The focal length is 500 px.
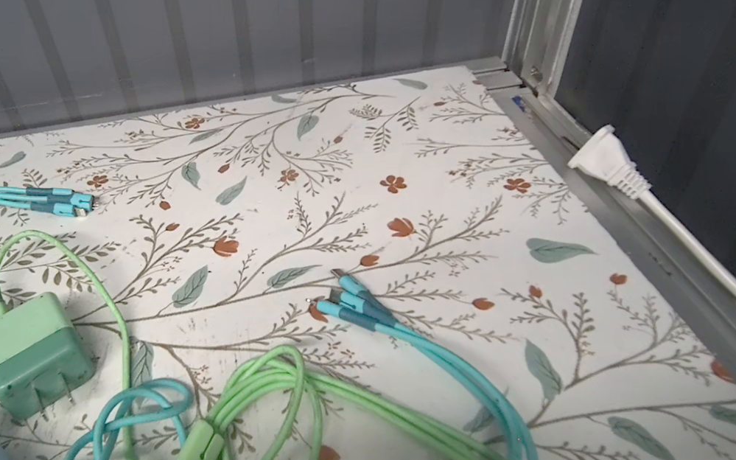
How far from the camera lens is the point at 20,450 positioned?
0.638ft

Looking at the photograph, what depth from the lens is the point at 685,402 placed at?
0.238 metres

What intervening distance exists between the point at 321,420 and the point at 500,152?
0.724ft

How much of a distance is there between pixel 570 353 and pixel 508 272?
50 mm

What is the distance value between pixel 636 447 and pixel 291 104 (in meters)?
0.311

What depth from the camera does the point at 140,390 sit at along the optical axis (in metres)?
0.207

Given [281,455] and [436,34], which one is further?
[436,34]

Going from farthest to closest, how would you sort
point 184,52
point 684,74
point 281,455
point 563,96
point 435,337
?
point 563,96
point 184,52
point 684,74
point 435,337
point 281,455

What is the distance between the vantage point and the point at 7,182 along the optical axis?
331 millimetres

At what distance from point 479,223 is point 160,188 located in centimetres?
21.2

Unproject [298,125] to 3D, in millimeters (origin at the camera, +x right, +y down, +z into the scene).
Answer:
(-57, -76, 388)

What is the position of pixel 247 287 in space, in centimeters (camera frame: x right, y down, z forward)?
(-6.9, 3.0, 27.0)

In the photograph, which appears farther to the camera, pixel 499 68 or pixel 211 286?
pixel 499 68

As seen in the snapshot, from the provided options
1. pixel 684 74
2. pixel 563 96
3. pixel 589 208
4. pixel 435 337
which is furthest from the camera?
pixel 563 96

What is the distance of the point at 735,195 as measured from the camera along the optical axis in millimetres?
343

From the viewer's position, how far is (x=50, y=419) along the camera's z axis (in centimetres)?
20.6

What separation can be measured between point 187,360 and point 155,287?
0.181 ft

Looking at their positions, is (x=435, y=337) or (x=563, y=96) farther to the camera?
(x=563, y=96)

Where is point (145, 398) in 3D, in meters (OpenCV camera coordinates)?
(-0.102, 0.073, 0.211)

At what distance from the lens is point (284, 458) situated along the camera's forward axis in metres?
0.205

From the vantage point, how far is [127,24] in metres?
0.395

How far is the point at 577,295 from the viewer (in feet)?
0.909

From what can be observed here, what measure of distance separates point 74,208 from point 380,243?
0.669ft
